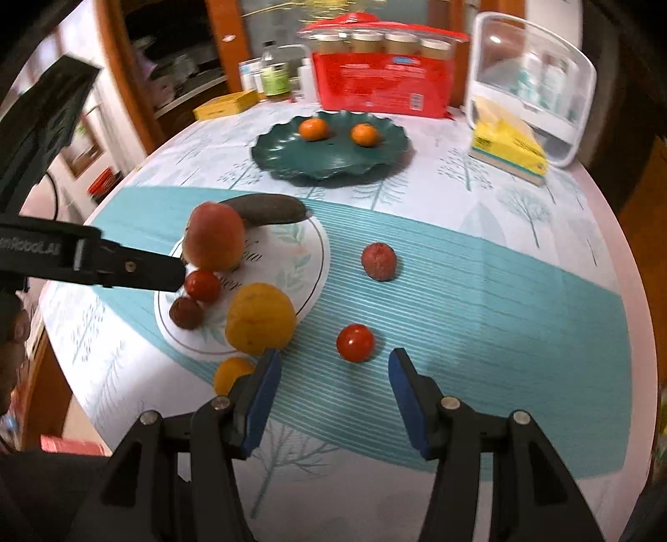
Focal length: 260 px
Where along the depth axis is the yellow tin, counting from the camera in centimeters? -> 54.3 cm
Quick one: depth of the lychee in centimeters? -> 20.8 cm
Quick one: depth of the red package in centimeters? -> 40.2 cm
Can I get the width of the lychee in centimeters? -> 3.1 cm
Grasp planning: width of the loose tomato in centimeters? -> 2.8 cm
